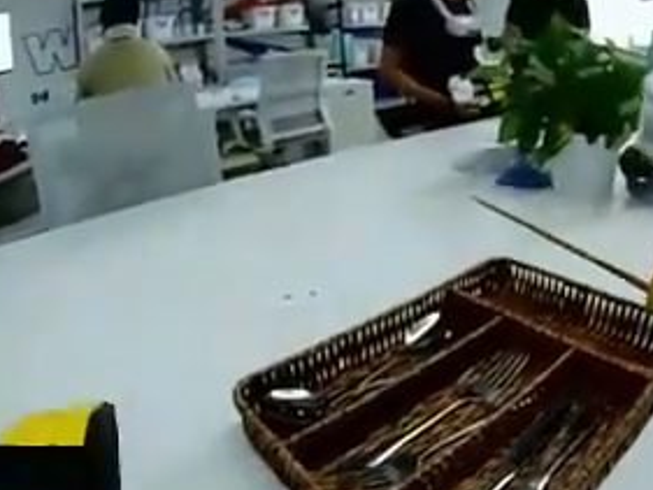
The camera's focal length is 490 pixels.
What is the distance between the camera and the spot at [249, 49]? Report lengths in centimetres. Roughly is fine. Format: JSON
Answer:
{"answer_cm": 468}
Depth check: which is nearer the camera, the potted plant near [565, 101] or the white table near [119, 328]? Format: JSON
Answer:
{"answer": "white table"}
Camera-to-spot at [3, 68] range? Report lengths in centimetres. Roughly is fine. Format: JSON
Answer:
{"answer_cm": 223}
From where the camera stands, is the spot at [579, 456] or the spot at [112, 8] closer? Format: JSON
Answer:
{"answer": "spot at [579, 456]"}
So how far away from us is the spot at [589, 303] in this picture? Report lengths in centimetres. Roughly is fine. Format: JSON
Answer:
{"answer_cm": 47}
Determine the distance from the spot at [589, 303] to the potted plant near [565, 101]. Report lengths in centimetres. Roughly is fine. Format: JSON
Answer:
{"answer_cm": 44}
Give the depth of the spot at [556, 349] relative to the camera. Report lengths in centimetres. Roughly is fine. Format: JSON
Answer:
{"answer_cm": 41}
